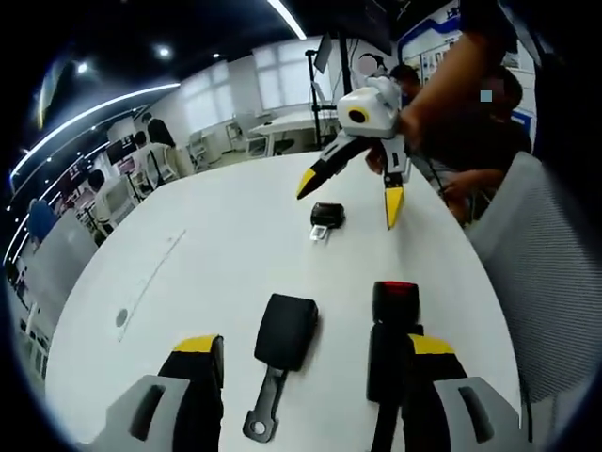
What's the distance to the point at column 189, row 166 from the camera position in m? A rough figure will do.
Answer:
~2.8m
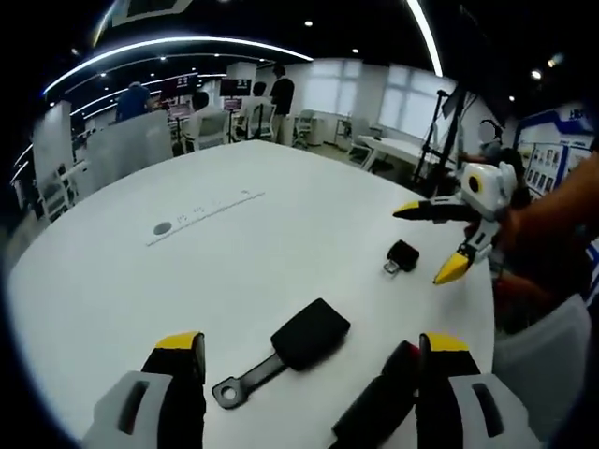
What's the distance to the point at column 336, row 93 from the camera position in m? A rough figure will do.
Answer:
~3.5m
